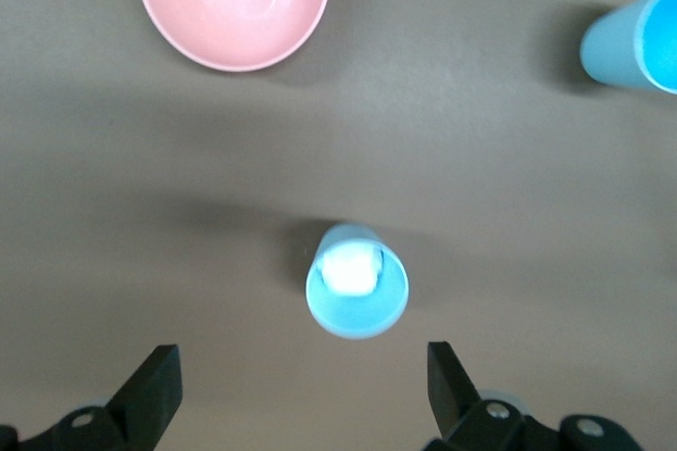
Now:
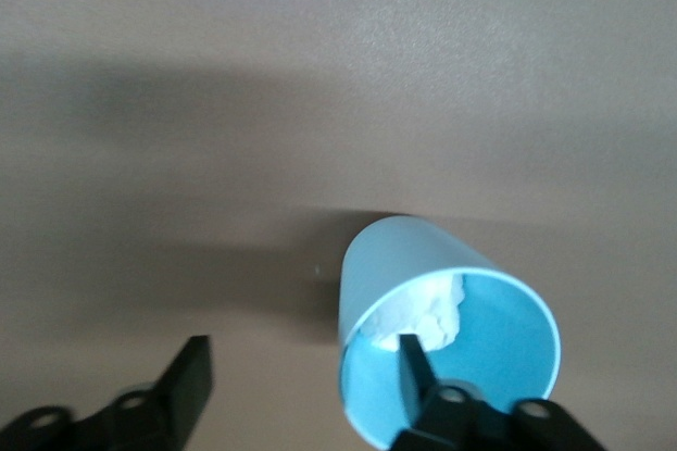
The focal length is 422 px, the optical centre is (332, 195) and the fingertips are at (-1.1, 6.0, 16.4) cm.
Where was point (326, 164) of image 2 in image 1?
[312, 187]
